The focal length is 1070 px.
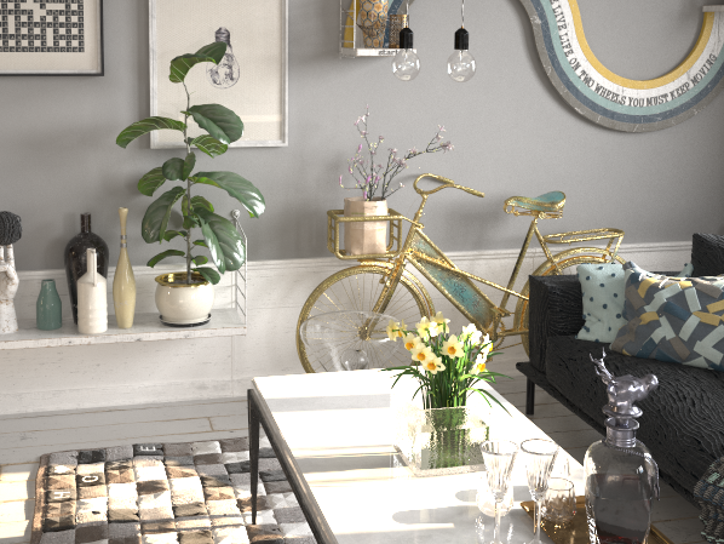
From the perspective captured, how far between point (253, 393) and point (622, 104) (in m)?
2.45

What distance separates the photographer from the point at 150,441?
166 inches

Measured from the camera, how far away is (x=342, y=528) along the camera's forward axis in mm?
2426

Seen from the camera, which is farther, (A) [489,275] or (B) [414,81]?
(A) [489,275]

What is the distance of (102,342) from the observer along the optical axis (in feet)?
13.9

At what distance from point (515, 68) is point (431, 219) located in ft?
2.55

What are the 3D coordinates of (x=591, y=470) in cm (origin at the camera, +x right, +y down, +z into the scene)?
(48, 41, 229)

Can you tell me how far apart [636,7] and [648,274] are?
141 cm

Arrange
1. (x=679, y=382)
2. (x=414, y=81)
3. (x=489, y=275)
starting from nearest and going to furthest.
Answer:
(x=679, y=382), (x=414, y=81), (x=489, y=275)

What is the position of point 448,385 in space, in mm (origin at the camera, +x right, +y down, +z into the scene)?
(215, 280, 2713)

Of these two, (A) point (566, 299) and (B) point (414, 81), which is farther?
(B) point (414, 81)

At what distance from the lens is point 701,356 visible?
3835 mm

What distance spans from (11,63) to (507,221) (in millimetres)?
2266

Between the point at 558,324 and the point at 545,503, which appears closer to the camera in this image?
the point at 545,503

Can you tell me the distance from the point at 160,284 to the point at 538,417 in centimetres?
165

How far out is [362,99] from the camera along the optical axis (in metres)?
4.60

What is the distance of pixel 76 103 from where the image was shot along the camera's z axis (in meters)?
4.30

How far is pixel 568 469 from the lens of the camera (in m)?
2.60

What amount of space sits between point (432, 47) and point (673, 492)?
6.76 ft

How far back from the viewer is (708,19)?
16.1 feet

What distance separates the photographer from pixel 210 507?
364 cm

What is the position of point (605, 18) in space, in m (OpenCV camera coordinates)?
(1.11, -1.15, 4.82)

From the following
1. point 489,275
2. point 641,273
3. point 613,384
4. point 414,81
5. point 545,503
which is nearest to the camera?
point 613,384
